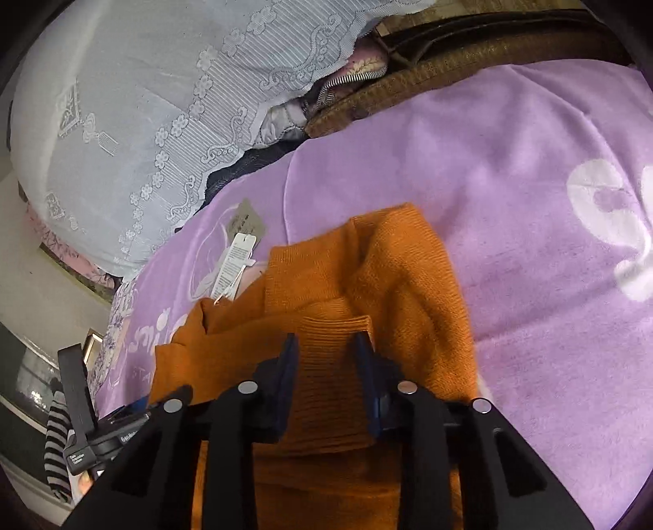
The estimated depth of the spot at pixel (397, 241) from the camera is 0.100 m.
The camera depth at the spot at pixel (176, 208) is 0.552 m.
The spot at pixel (372, 421) sits 0.071 m from the camera.
The camera is separated from the spot at pixel (376, 451) by 0.082 m.
The distance between the lens and the spot at pixel (342, 360) is 0.108 m.
